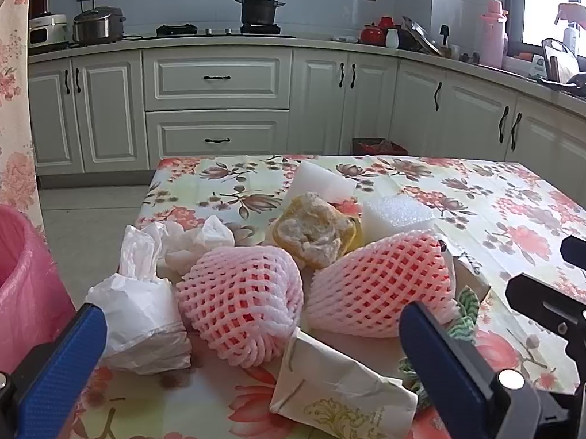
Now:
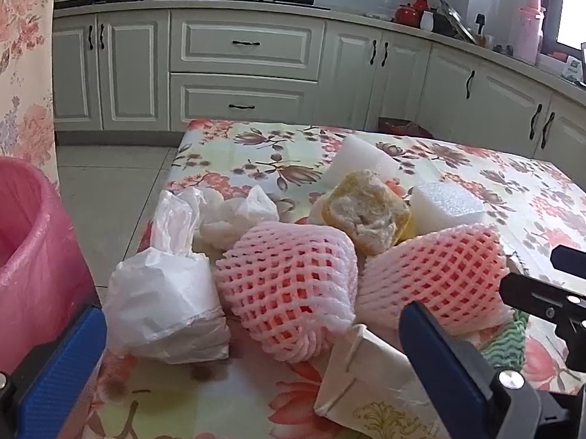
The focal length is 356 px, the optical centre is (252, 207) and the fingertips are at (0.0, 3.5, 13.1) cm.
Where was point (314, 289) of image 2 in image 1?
[253, 300]
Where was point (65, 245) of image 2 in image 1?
[48, 278]
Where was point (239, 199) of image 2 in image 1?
[197, 229]
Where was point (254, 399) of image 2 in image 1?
[215, 401]
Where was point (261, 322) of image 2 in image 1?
[213, 331]
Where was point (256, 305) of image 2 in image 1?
[208, 318]
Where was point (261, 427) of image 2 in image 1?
[222, 425]
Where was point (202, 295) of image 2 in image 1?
[163, 312]
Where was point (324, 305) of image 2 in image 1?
[262, 312]
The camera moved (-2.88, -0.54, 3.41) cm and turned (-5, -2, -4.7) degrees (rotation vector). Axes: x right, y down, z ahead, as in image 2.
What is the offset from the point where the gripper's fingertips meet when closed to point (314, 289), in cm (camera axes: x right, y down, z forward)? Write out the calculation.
Match in image 1: (253, 300)
Lens distortion: small
With the camera's turn undone = (253, 300) rotated by (5, 2, 4.7) degrees = (259, 268)
Shift in x = 259 - 314 = -55 px
Pixels from centre = 259 - 252 = 7 px
Depth = (focal length * move right - pixels from centre * move ahead) / shift = (356 * (-2.88) - 7 * 3.41) / (-55) = (-1025.28 - 23.87) / (-55) = -1049.15 / (-55) = 19.1 cm
Right of the camera = (x - centre x) * depth / focal length = (314 - 252) * 19.1 / 356 = 3.3 cm
Down from the camera = (y - centre y) * depth / focal length = (289 - 207) * 19.1 / 356 = 4.4 cm
From the fingertips = (right, down, depth) - fingertips = (3.3, 4.4, 19.1) - (0.0, 3.5, 13.1) = (3.3, 0.9, 6.0) cm
Between the fingers? no
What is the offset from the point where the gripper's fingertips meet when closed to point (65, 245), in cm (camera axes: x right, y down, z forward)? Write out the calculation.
Match in image 1: (48, 278)
Lens distortion: too large to triangulate
Depth by eye: about 23.7 cm
Right of the camera: about -13.9 cm
Down from the camera: about 2.8 cm
From the fingertips = (right, down, depth) - fingertips = (-13.9, 2.8, 23.7) - (0.0, 3.5, 13.1) = (-13.9, -0.7, 10.6) cm
Between the fingers? no
